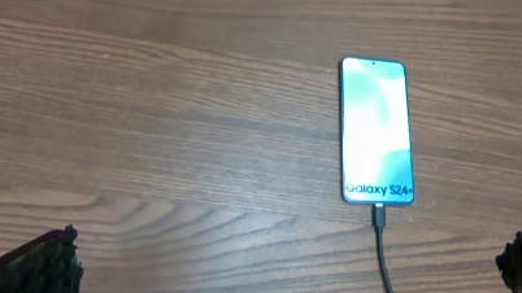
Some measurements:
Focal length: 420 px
Q: With respect to the gripper, is the phone at column 378, row 180 located on the left or on the right?
A: To reach the phone at column 378, row 180, the hand has to go right.
